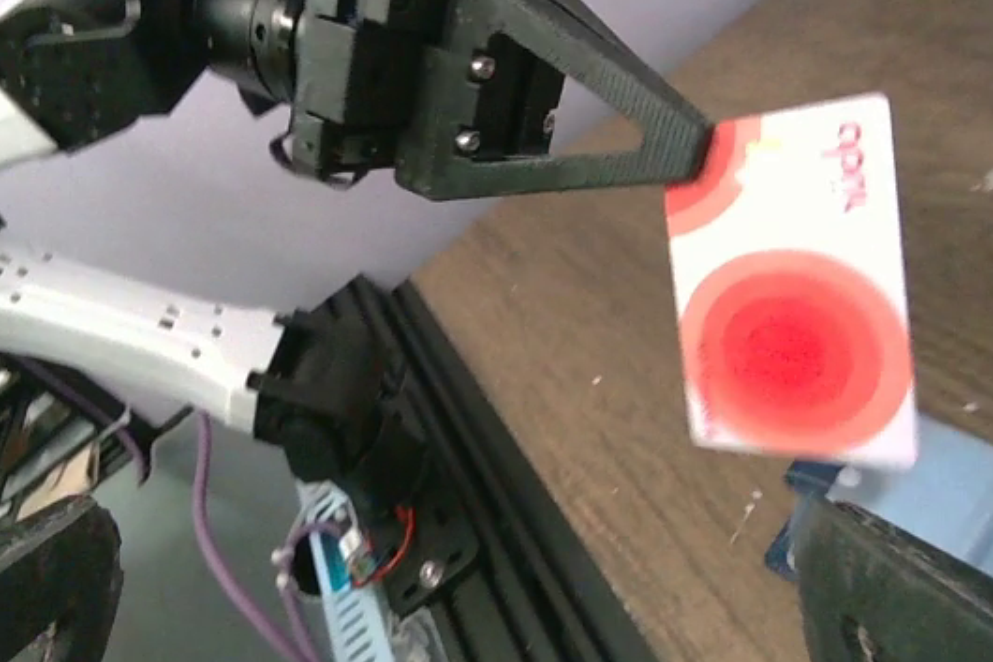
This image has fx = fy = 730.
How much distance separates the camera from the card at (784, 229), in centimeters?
17.7 cm
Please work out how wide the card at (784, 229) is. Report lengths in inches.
2.1 in
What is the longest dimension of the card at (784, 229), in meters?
0.086 m
